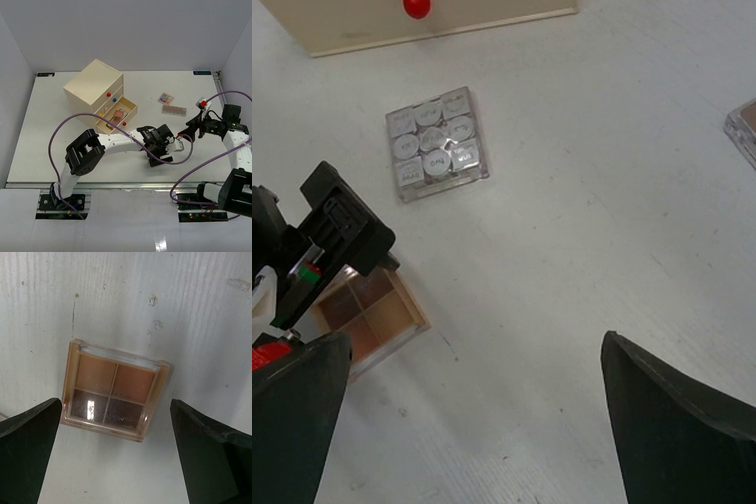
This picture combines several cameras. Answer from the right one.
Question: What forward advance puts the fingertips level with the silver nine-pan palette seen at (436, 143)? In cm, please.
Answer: 21.2

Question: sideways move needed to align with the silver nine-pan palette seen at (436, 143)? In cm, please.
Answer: 3.6 left

